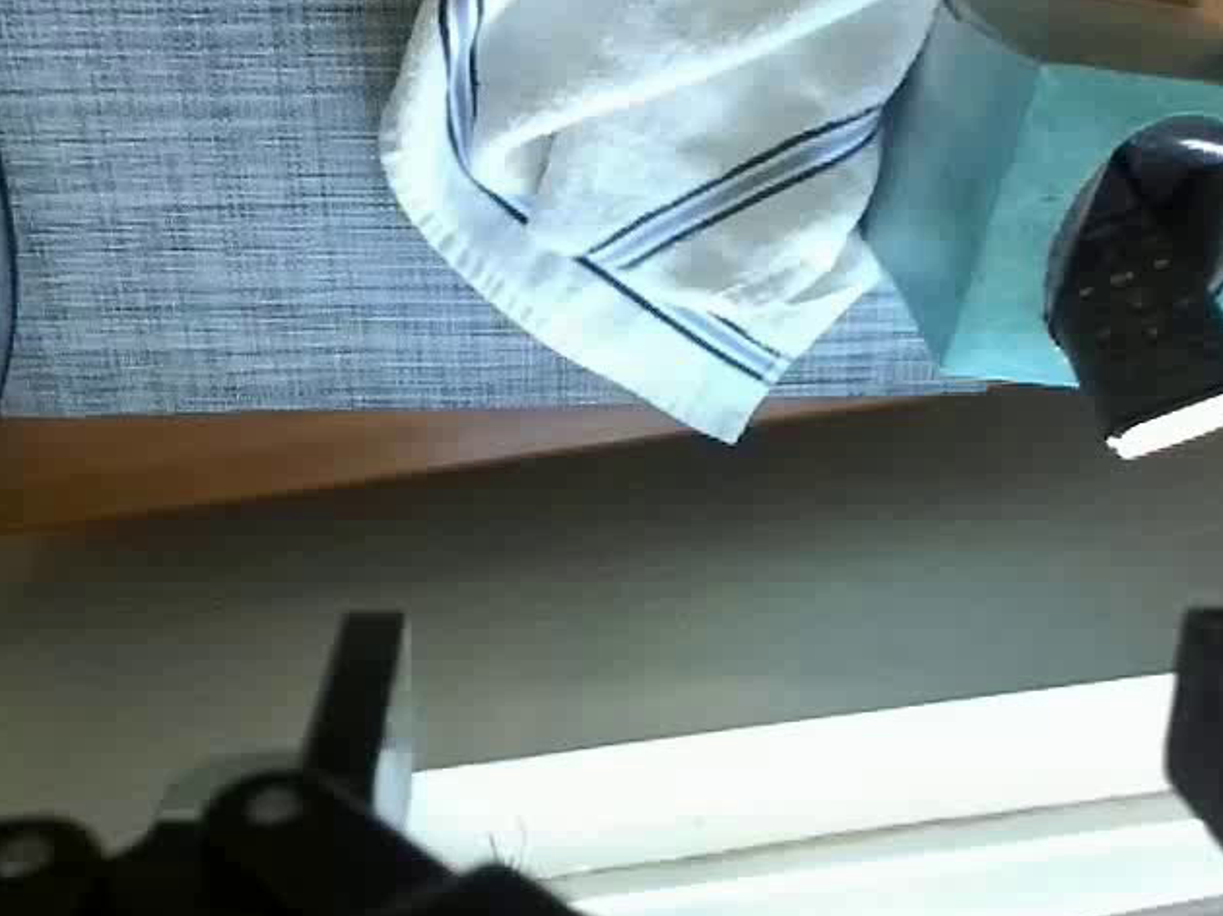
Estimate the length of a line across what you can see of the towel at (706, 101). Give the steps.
Real span: about 18.3 cm
Endpoints: (409, 34), (877, 140)
Span in pixels = sqrt((877 - 409)^2 + (140 - 34)^2) = 480 px
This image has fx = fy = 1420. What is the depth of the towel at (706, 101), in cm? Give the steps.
Distance = focal length * real span / span in pixels = 1420 * 18.3 / 480 = 54.1 cm
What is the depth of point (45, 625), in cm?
72.7
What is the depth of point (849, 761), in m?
0.62
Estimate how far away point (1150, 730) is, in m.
0.62
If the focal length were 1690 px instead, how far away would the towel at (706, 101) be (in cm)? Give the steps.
Distance = focal length * real span / span in pixels = 1690 * 18.3 / 480 = 64.4 cm
